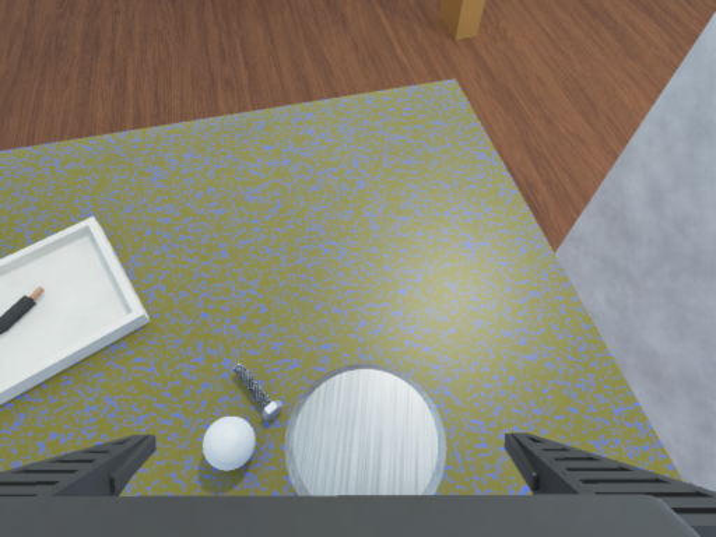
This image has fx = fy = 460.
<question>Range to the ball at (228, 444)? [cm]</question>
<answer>27 cm</answer>
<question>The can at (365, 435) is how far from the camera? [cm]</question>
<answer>18 cm</answer>
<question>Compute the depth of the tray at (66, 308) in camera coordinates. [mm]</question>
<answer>346 mm</answer>
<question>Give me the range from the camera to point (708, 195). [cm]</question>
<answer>58 cm</answer>
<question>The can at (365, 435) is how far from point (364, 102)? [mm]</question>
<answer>378 mm</answer>
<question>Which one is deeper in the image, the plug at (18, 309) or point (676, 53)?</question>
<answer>point (676, 53)</answer>
